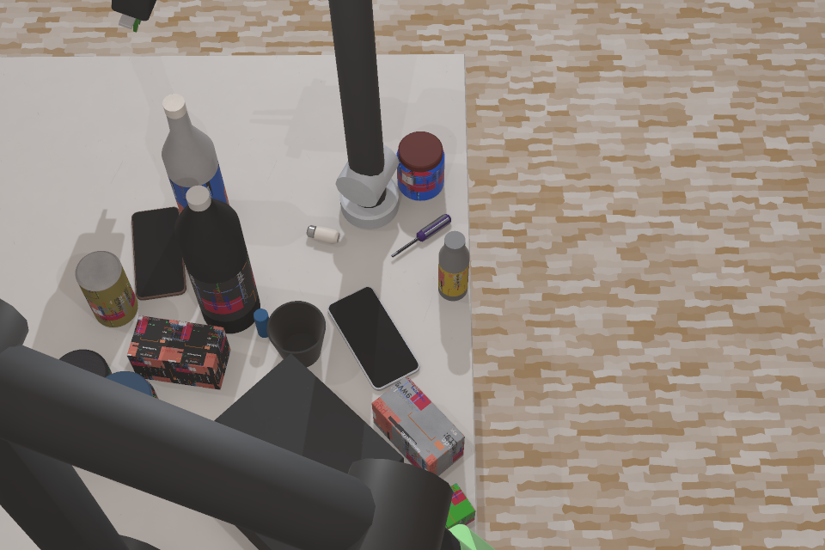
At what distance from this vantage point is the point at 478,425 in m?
2.50

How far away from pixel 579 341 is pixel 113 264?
1.16 meters

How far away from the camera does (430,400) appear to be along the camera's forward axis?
1.69 meters

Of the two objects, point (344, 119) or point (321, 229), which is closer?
point (344, 119)

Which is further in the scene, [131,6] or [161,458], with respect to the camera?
[131,6]

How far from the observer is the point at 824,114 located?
2872 mm

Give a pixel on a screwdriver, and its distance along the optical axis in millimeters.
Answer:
(428, 231), 1887 millimeters

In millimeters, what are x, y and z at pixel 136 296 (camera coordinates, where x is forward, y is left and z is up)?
(1856, 419, -32)

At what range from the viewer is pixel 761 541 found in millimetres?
2375

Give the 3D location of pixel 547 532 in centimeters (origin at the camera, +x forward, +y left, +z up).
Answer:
(238.8, -26.4, -50.2)

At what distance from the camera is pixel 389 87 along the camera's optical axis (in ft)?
6.71

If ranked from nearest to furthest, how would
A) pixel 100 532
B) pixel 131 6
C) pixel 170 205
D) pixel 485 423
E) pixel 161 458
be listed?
pixel 161 458, pixel 100 532, pixel 131 6, pixel 170 205, pixel 485 423

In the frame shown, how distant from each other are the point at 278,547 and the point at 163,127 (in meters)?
0.77

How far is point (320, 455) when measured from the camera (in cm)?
163.1

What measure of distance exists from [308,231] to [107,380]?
91.1 centimetres

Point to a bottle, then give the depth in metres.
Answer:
(216, 261), 1.639 metres

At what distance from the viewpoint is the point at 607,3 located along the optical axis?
9.993ft

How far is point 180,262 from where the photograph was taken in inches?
73.80

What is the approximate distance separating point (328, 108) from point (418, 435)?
628 millimetres
